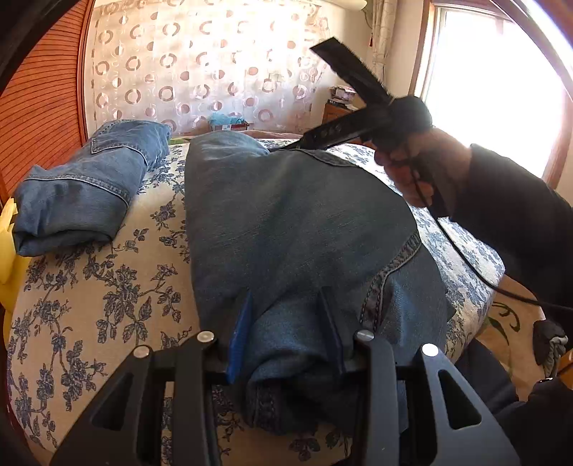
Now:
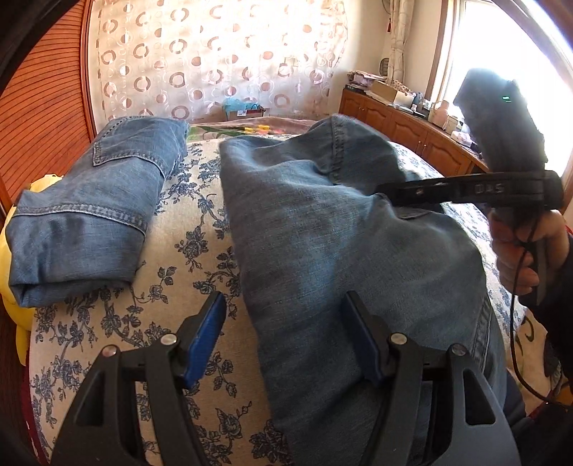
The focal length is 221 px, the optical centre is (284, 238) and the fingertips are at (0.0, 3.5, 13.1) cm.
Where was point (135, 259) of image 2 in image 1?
[118, 222]
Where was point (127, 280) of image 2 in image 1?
[109, 234]
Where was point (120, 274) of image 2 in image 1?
[105, 228]
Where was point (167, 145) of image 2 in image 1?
[151, 141]
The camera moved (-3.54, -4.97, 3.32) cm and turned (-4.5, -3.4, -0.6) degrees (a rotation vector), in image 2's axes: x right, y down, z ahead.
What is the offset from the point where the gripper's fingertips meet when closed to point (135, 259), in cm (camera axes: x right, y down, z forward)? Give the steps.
Same point in image 1: (118, 222)
Lens distortion: too large to triangulate
Depth by eye ≈ 14.8 cm
Right of the camera ≈ -12.1 cm
Down from the camera ≈ 1.7 cm
From the fingertips = (right, down, depth) - fingertips = (-12.1, 1.7, 14.8) - (0.0, 3.5, 13.1) = (-12.1, -1.8, 1.7) cm
Between the fingers? no
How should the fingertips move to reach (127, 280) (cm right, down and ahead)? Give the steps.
Same point in image 1: (109, 234)
Lens distortion: too large to triangulate
Depth by eye ≈ 13.5 cm
Right of the camera ≈ -12.0 cm
Down from the camera ≈ 3.2 cm
From the fingertips = (right, down, depth) - fingertips = (-12.0, 3.2, 13.5) - (0.0, 3.5, 13.1) = (-12.0, -0.3, 0.4) cm
Between the fingers? no
